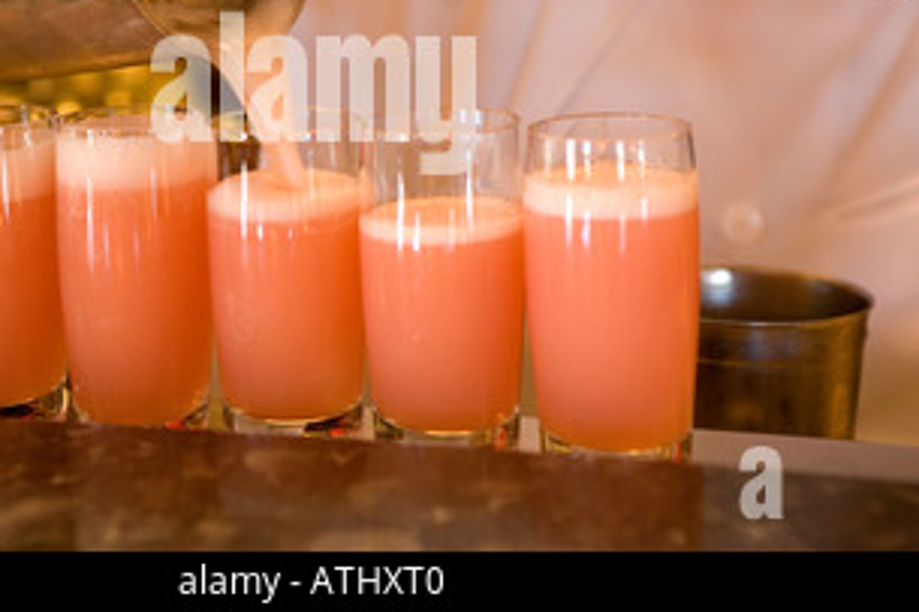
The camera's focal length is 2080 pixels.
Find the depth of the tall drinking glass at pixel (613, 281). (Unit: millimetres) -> The depth is 612 millimetres.
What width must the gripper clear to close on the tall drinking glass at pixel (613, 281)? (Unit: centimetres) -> 5 centimetres, roughly.
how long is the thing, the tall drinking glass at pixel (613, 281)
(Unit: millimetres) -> Around 100 millimetres long.
